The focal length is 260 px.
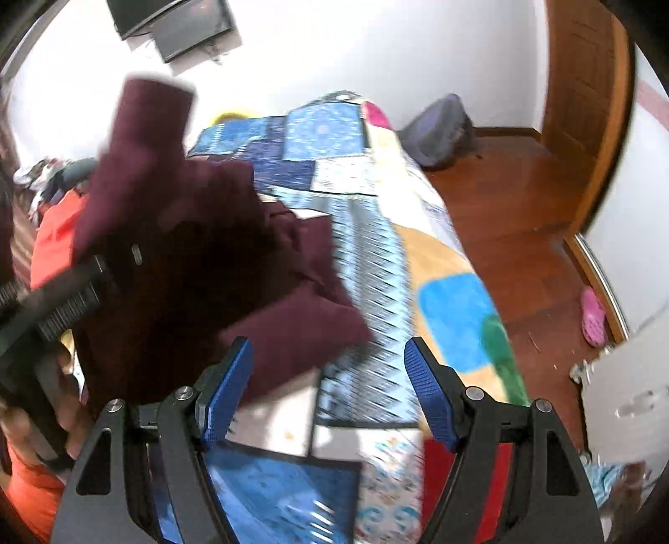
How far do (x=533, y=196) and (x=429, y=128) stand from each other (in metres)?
0.653

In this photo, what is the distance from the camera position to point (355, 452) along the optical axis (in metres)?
0.161

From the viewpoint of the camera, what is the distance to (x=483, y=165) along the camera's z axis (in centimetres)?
116.4

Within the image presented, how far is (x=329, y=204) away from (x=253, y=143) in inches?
12.83

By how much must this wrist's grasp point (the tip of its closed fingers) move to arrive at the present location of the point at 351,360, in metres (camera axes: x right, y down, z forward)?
(0.020, 0.033, 0.082)

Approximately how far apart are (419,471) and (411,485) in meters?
0.012

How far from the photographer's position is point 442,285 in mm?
258

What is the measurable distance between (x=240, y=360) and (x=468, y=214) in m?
1.163

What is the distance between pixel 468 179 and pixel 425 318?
1.215m

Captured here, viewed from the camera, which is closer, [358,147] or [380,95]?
[358,147]

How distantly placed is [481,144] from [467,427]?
178.7 cm

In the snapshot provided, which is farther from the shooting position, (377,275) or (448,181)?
(448,181)

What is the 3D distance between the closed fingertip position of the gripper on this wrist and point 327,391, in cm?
8.5

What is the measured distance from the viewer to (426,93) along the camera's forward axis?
1.139 m

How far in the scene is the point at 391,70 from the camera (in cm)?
102.9

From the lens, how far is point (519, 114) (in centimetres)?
116.4

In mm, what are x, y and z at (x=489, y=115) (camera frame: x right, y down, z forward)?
(1096, -1095, 1218)

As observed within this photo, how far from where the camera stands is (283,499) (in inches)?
5.22

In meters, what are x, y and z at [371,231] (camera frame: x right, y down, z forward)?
(0.057, -0.060, 0.322)

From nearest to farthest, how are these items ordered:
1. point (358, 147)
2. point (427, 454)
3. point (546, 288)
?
point (427, 454) → point (358, 147) → point (546, 288)

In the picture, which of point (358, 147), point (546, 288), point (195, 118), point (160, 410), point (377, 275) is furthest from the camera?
point (195, 118)

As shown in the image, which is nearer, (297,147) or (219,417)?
(219,417)

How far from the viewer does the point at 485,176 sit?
1.114 meters

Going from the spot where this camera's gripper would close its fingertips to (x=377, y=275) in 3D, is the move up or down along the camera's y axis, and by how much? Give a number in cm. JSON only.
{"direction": "up", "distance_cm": 3.9}

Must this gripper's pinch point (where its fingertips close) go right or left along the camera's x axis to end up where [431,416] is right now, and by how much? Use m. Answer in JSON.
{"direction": "right", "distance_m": 0.035}

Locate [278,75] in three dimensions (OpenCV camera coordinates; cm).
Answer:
(-24.7, -104.6, 101.5)

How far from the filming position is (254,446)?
159 millimetres
